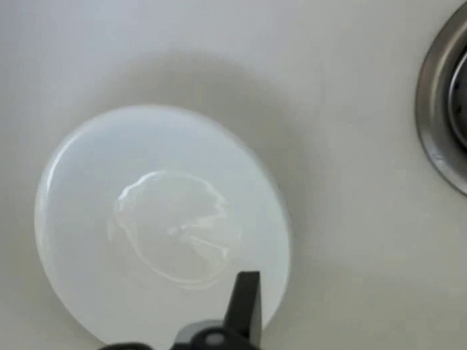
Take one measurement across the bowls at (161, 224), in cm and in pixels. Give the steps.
True size: about 14.2 cm
Edge pixels: (39, 257), (279, 194)
Size in pixels = sqrt((279 - 39)^2 + (257 - 194)^2) = 248 px
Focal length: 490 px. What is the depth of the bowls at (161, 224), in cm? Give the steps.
Depth = focal length * true size / size in pixels = 490 * 14.2 / 248 = 28.1 cm
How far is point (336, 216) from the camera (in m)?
0.274
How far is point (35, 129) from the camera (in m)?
0.281
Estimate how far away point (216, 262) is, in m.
0.286
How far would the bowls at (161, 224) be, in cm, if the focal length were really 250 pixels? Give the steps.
Depth = focal length * true size / size in pixels = 250 * 14.2 / 248 = 14.3 cm
